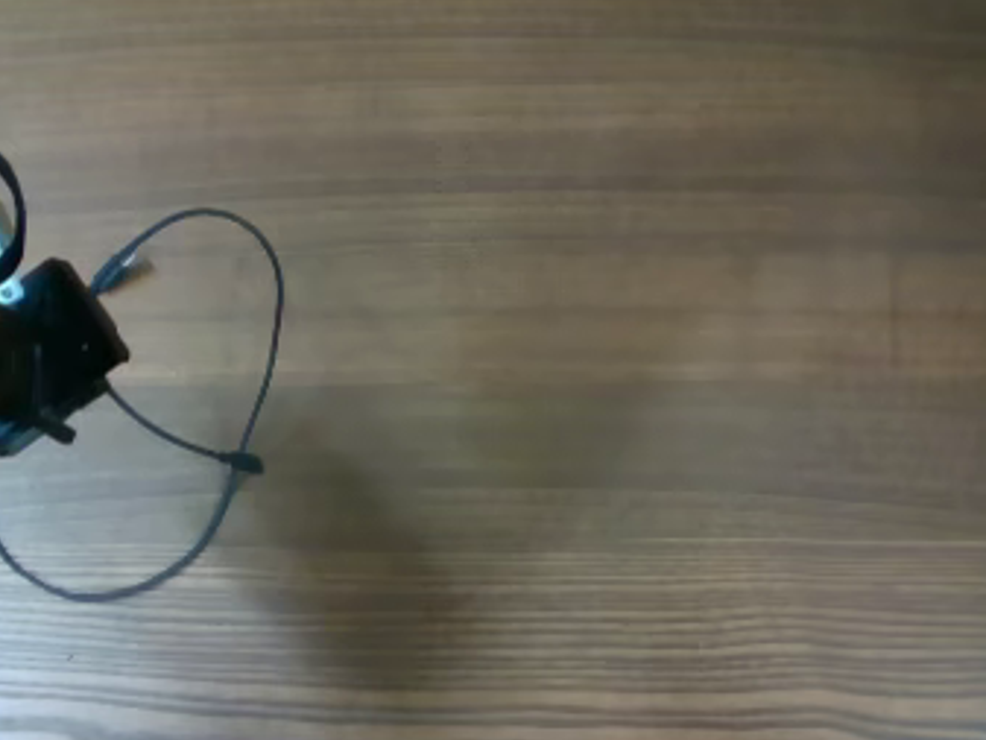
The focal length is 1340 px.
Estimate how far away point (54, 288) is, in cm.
68.9
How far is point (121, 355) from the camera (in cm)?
68.6
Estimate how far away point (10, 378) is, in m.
0.633
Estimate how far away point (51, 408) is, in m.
0.693
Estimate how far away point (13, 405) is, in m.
0.654
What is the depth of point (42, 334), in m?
0.670
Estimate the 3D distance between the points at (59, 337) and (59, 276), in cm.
3.2
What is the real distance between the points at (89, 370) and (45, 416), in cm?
3.5
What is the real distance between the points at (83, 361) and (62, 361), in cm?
1.0
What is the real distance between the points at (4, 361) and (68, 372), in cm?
6.7
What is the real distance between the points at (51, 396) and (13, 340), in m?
0.056
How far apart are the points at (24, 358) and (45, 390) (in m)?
0.034
